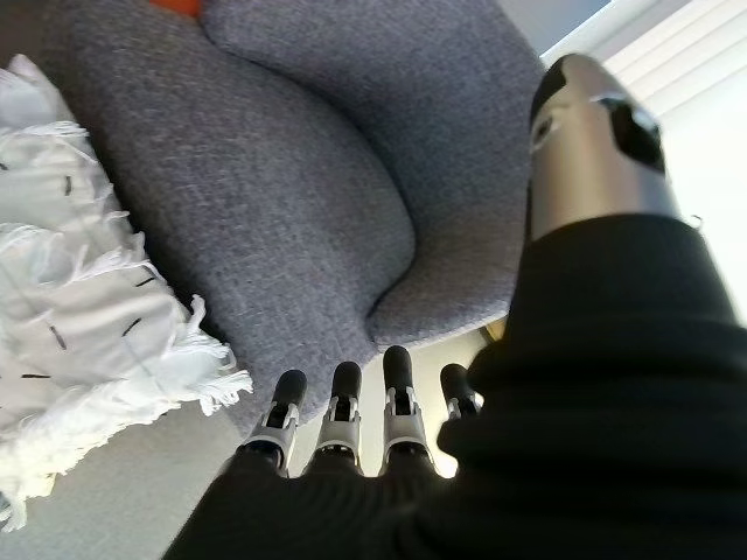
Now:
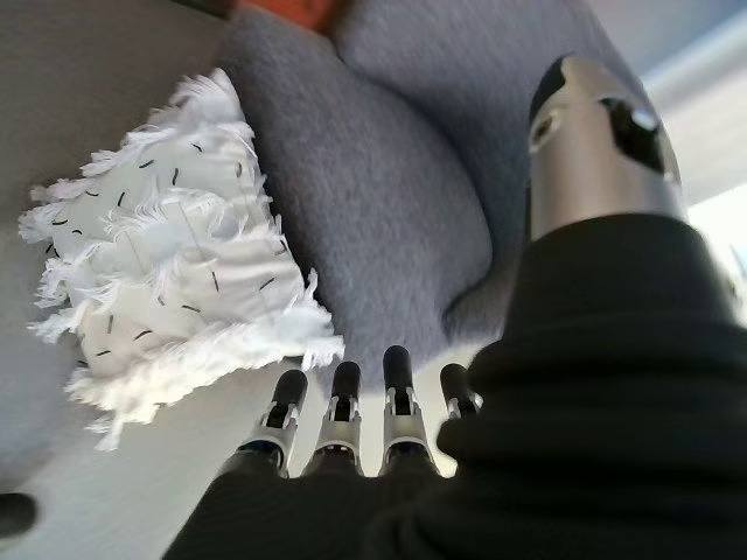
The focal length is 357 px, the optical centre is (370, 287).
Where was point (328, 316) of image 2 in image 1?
[224, 348]
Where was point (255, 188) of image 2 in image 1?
[96, 204]
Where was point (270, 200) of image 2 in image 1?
[123, 214]
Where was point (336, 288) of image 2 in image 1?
[227, 313]
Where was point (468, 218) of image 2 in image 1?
[385, 208]
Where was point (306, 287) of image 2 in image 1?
[188, 320]
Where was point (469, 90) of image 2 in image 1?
[367, 69]
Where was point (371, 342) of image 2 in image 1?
[279, 368]
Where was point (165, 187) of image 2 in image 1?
out of view
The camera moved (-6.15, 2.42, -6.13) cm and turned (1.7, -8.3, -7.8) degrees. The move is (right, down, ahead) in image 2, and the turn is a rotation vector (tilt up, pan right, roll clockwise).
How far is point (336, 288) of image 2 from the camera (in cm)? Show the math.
In image 1: (227, 313)
Lens distortion: small
Without the rotation = (227, 313) rotated by (-1.7, 8.3, 7.8) degrees = (281, 307)
Shift in x = 281 - 336 = -55 px
Pixels from centre = 281 - 370 = -89 px
Depth = (focal length * move right - pixels from centre * move ahead) / shift = (357 * (-6.15) - (-89) * (-6.13)) / (-55) = (-2195.55 - 545.57) / (-55) = -2741.12 / (-55) = 49.8 cm
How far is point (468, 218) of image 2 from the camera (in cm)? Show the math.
In image 1: (385, 208)
Lens distortion: small
Without the rotation = (385, 208) rotated by (-1.7, 8.3, 7.8) degrees = (447, 224)
Shift in x = 447 - 468 = -21 px
Pixels from centre = 447 - 370 = 77 px
Depth = (focal length * move right - pixels from centre * move ahead) / shift = (357 * (-6.15) - 77 * (-6.13)) / (-21) = (-2195.55 - (-472.01)) / (-21) = -1723.54 / (-21) = 82.1 cm
